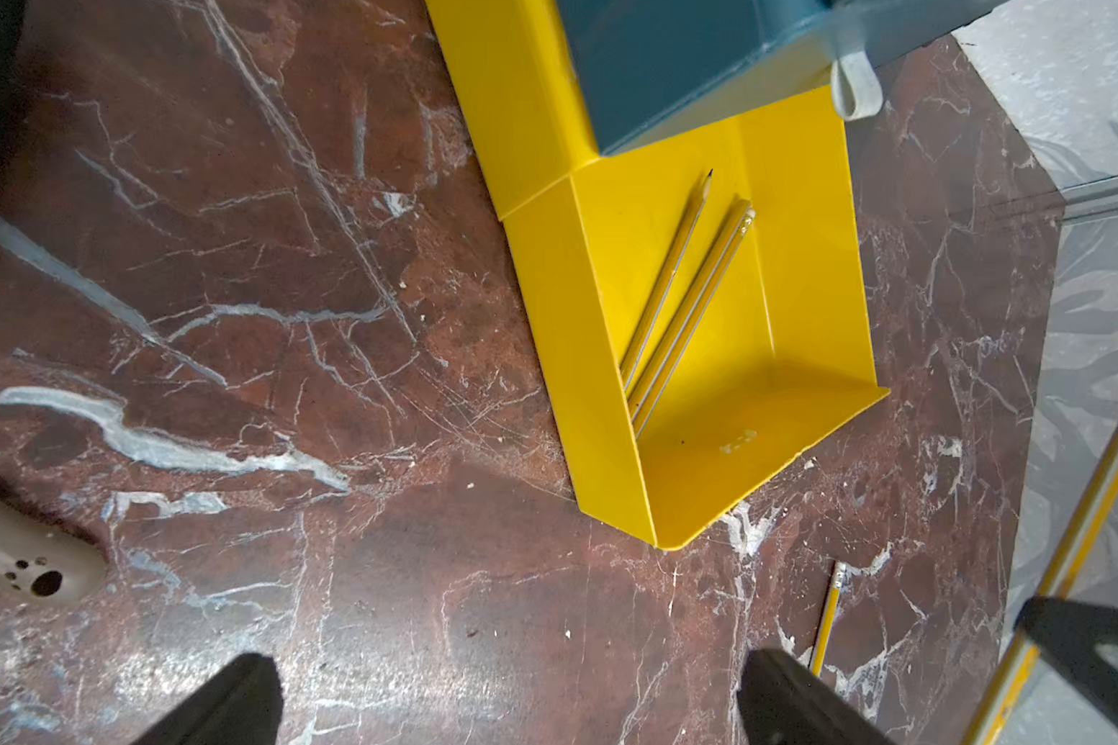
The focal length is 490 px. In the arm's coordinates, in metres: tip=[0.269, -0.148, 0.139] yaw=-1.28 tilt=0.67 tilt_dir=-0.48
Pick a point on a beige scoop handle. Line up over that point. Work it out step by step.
Beige scoop handle: pixel (15, 540)
Going straight down, the gripper lands at: (363, 524)
Error right in the image ≈ -0.107 m
Error up in the image ≈ 0.011 m (as if seen from straight overhead; perspective puts the point's pixel below the landing spot)
Image right, in the arm's axes = (cos(yaw), sin(yaw)) = (cos(-1.28), sin(-1.28)) = (0.287, -0.958)
Image up, in the arm's axes = (-sin(yaw), cos(yaw)) = (0.958, 0.287)
Move = error right × image right + error up × image up = -0.107 × (0.287, -0.958) + 0.011 × (0.958, 0.287) = (-0.020, 0.106) m
Goal = tip + move = (0.269, -0.148) + (-0.020, 0.106) = (0.249, -0.042) m
Length of the move = √((-0.020)² + 0.106²) = 0.108 m
Lined up before the move (within 0.02 m)? 0.108 ≥ 0.02, so no
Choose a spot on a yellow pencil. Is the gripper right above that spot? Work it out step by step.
Yellow pencil: pixel (696, 196)
Going straight down, the gripper lands at: (363, 524)
Error right in the image ≈ 0.191 m
Error up in the image ≈ 0.162 m
Image right, in the arm's axes = (cos(yaw), sin(yaw)) = (cos(-1.28), sin(-1.28)) = (0.287, -0.958)
Image up, in the arm's axes = (-sin(yaw), cos(yaw)) = (0.958, 0.287)
Move = error right × image right + error up × image up = 0.191 × (0.287, -0.958) + 0.162 × (0.958, 0.287) = (0.210, -0.136) m
Goal = tip + move = (0.269, -0.148) + (0.210, -0.136) = (0.479, -0.284) m
Length of the move = √(0.210² + (-0.136)²) = 0.250 m
Lined up (within 0.02 m)? 0.250 ≥ 0.02, so no
